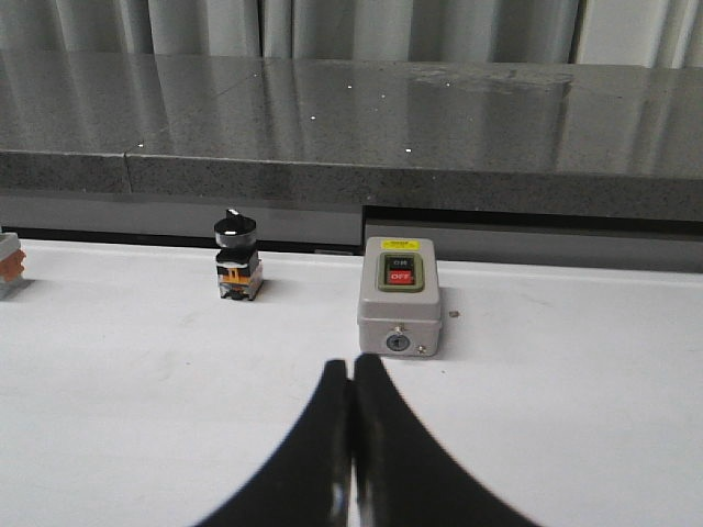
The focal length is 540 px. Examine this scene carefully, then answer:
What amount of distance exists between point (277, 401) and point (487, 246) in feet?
0.875

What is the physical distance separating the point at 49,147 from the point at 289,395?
0.350m

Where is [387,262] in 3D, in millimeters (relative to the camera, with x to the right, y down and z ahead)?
(30, 9, 420)

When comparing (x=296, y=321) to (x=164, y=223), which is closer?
(x=296, y=321)

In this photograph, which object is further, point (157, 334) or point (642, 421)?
point (157, 334)

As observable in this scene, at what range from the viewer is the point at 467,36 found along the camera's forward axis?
1063mm

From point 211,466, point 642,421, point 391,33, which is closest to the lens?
point 211,466

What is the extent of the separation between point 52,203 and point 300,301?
286 mm

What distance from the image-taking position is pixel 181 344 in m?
0.414

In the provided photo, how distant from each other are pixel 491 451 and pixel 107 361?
0.272m

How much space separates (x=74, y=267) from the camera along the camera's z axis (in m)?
0.512

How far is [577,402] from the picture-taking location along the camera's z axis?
0.361m

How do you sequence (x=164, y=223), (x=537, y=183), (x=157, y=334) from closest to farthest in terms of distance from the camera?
1. (x=157, y=334)
2. (x=537, y=183)
3. (x=164, y=223)

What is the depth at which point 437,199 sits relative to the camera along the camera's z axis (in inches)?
19.36

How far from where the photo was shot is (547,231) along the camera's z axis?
0.512 m

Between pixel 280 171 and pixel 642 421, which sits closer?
pixel 642 421

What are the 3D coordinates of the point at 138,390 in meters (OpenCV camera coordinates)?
(-0.142, 0.095, 0.369)

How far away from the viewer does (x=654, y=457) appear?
1.051ft

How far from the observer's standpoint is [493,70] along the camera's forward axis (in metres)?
0.937

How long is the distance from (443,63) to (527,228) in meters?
0.589

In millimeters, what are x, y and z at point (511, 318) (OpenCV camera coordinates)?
(134, 56, 444)

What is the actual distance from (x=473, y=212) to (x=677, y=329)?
0.192 meters

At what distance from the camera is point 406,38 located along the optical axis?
1.041 m
